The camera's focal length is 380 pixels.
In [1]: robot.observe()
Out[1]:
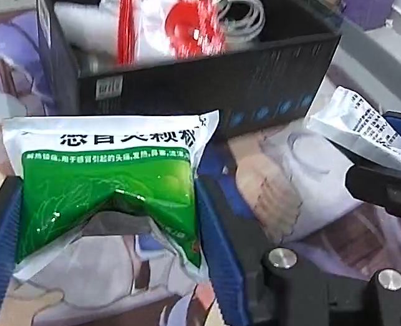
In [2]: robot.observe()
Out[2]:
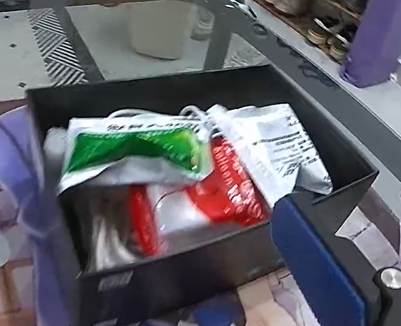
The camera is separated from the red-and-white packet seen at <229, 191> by 19 centimeters.
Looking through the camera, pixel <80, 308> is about 15 centimeters away.
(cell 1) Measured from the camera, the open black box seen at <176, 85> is 19 centimeters away.
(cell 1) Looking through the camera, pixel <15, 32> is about 29 centimeters away.
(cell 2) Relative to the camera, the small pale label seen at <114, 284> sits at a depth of 14 centimeters.
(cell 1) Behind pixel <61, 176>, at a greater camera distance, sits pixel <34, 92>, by 14 centimeters.
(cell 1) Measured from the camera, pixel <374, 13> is 140 centimeters away.
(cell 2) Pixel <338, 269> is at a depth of 8 centimeters.
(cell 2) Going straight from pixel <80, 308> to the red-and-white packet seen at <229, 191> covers 9 centimeters.
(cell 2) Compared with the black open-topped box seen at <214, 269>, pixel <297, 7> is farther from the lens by 156 centimeters.
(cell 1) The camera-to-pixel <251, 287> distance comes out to 8 centimeters.
